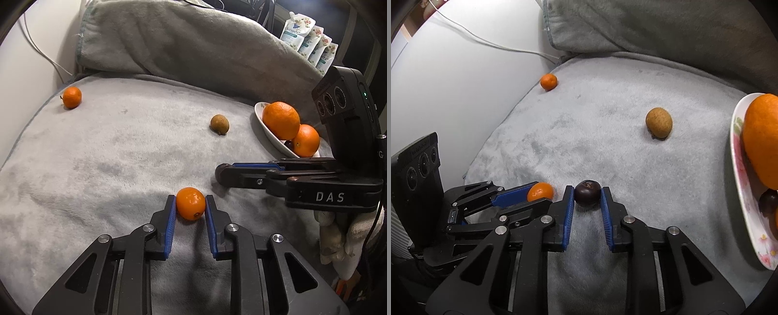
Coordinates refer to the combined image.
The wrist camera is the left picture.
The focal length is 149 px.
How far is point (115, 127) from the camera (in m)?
0.173
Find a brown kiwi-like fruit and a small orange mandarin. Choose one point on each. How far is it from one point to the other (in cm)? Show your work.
Brown kiwi-like fruit: pixel (219, 124), depth ~ 20.6 cm
Small orange mandarin: pixel (190, 206), depth ~ 10.6 cm
Gap across the image ~ 9.6 cm
Depth gap = 20.6 - 10.6 = 10.0 cm
Distance = sqrt(gap across the image**2 + depth gap**2) = sqrt(9.6**2 + 10.0**2) = 13.9 cm
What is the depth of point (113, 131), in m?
0.168
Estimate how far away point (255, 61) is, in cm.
24.1
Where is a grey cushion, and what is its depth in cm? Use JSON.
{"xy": [193, 48], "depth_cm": 23.0}
